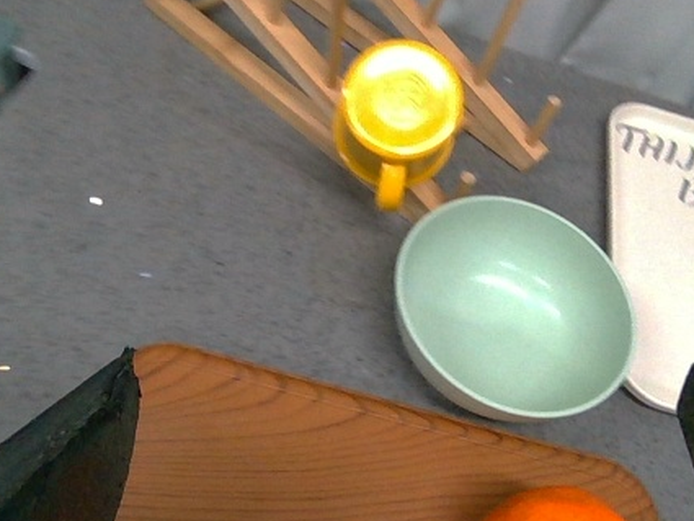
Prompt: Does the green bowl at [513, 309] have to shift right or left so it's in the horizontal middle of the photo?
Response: Left.

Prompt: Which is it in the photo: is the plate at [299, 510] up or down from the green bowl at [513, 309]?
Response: Down.

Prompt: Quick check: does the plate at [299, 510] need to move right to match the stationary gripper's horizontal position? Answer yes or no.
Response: Yes.

